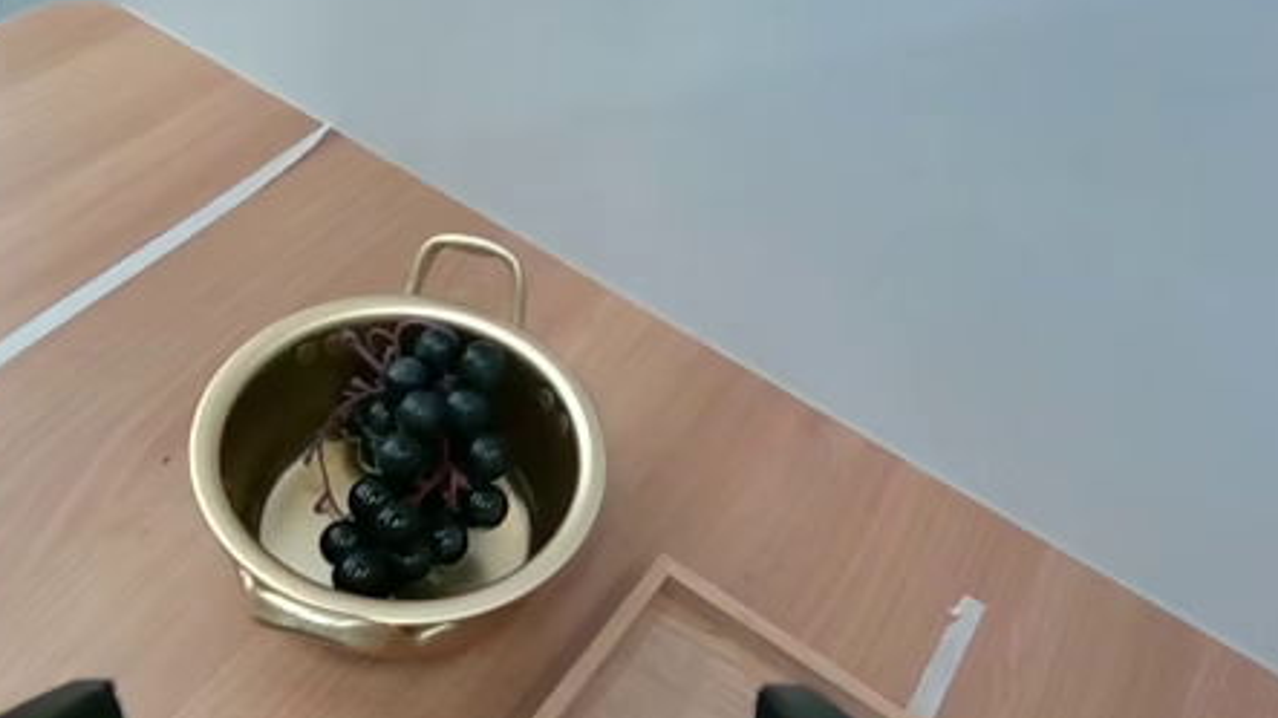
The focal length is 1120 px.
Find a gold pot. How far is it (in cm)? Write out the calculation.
Position in the image: (261, 408)
Opposite edges: (229, 553), (570, 377)
Apparent size = sqrt((570 - 229)**2 + (553 - 377)**2) = 384 px
Real size ~ 16.1 cm
Distance from the camera = focal length * real size / apparent size = 1120 * 16.1 / 384 = 47.0 cm
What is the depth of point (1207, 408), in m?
0.467
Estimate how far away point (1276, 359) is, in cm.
43.7
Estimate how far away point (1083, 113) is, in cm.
42.1
